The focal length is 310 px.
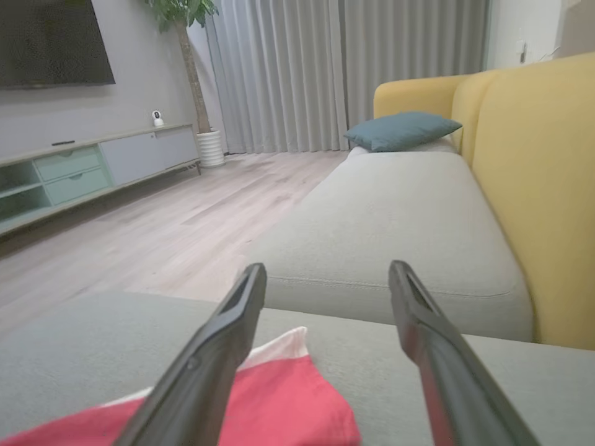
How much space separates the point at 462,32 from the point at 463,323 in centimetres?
341.7

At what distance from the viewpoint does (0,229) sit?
1727 mm

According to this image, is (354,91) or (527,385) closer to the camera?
(527,385)

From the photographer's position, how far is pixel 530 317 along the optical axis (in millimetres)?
456

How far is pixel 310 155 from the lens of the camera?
3554 mm

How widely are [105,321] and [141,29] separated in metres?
3.323

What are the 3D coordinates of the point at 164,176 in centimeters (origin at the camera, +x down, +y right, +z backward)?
(-48.3, -138.2, -336.5)

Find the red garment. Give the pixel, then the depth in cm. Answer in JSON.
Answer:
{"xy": [273, 409], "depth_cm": 25.4}

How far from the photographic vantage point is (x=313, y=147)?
385.2 centimetres

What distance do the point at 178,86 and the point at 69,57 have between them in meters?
1.149

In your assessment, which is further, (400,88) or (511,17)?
(400,88)

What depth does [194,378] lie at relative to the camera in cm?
6.5

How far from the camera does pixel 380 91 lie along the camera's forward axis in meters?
2.614

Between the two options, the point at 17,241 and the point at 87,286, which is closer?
the point at 87,286

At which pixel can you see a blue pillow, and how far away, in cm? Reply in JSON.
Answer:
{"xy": [400, 128], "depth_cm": 153.7}

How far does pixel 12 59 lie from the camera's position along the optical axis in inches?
79.64

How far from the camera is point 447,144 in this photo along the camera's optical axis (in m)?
1.561

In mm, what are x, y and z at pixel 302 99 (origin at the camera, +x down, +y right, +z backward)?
(-1437, 64, -3692)

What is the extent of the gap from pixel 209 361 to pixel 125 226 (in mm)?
2206
